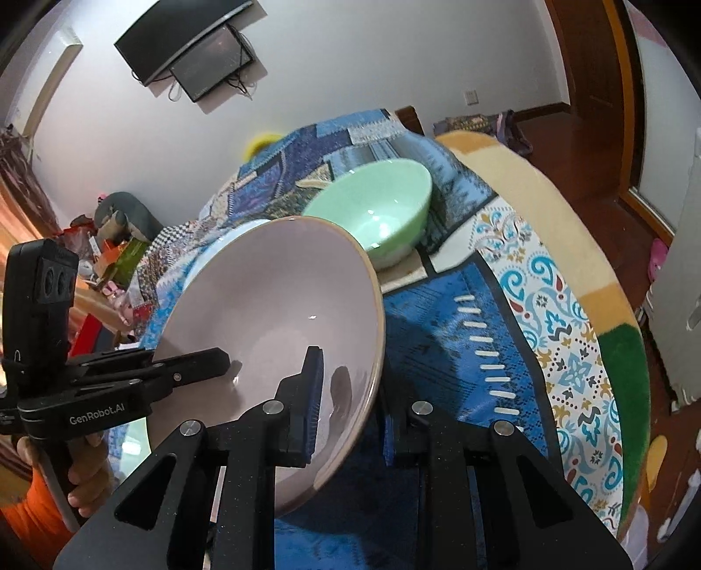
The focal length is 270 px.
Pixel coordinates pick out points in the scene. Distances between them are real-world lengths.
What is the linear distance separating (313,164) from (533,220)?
48.5cm

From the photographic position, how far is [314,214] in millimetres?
296

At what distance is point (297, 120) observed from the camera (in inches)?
49.95

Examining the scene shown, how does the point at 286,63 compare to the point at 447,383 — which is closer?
the point at 447,383

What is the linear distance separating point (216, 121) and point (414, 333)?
159.5cm

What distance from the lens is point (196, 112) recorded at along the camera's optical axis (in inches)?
43.64

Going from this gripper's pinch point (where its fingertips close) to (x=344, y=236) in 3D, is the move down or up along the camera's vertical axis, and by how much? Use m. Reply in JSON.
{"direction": "up", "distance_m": 0.061}

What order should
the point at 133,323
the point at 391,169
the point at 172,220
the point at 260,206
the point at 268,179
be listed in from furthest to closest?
the point at 172,220 → the point at 133,323 → the point at 268,179 → the point at 260,206 → the point at 391,169

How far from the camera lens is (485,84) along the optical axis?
1.129m

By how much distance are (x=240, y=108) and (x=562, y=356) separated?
1620 millimetres

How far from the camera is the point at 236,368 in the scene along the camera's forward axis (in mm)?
170

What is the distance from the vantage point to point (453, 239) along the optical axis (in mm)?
208

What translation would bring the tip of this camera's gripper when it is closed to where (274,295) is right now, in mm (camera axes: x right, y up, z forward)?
(-46, 34, 46)

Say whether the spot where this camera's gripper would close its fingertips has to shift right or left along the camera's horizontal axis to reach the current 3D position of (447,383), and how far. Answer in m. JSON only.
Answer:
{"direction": "right", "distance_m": 0.061}

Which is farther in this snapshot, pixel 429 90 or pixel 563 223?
pixel 429 90

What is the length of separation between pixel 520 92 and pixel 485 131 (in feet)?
2.460

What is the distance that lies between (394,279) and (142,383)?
0.196 m

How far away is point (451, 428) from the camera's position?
2.57 inches

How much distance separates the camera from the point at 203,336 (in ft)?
0.562

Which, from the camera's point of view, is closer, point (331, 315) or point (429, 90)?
point (331, 315)

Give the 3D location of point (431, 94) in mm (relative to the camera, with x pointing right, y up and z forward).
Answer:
(515, 1139, 1203)

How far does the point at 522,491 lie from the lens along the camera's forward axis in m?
0.040

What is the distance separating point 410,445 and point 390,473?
0.086 m

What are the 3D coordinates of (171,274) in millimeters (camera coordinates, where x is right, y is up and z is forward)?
(-475, 47, 644)

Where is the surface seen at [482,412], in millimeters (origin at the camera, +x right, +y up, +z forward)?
(78, -68, 125)

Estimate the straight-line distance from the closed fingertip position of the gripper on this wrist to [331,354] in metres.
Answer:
0.015

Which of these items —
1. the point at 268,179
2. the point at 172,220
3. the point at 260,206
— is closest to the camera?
the point at 260,206
